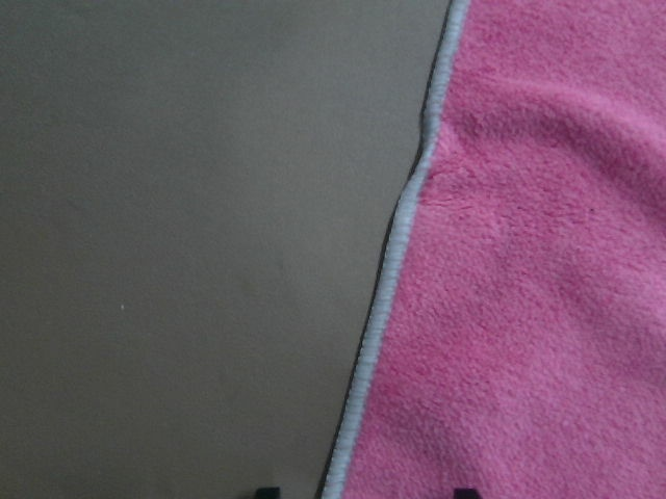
The camera depth at the spot at [338, 199] is 0.165 m.
The range from the camera to the spot at [592, 180] is 0.169 m.
Measured in 3D, the distance from the spot at [338, 199] to the spot at [233, 111] is 0.047 m.
The distance of the spot at [592, 180] from the spot at [276, 260] is about 0.113 m.
The spot at [558, 440] lies at a distance from the spot at [324, 352] of about 0.082 m.
The spot at [558, 440] is at a depth of 0.159 m.
